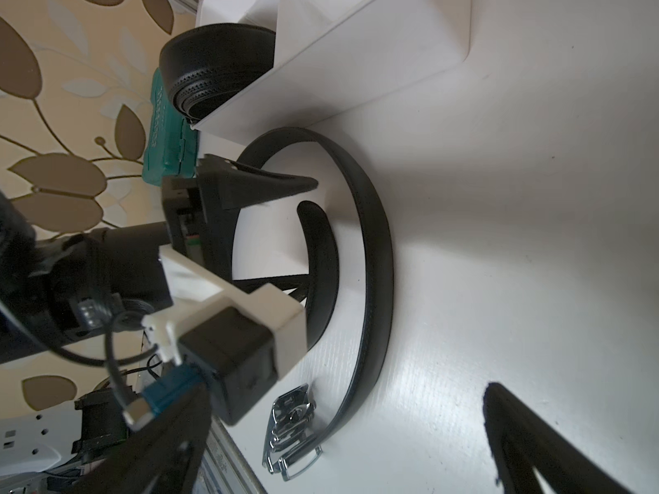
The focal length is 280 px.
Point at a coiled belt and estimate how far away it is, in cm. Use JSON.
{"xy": [217, 60], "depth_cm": 26.8}
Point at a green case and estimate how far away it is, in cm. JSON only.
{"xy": [165, 140], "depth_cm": 52.9}
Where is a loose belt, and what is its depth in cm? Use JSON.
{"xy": [379, 239], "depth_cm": 20.7}
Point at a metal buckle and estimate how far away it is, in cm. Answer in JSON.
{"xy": [291, 431], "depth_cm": 25.8}
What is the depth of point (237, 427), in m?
0.350
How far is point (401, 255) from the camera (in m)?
0.211
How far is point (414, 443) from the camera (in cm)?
19.4
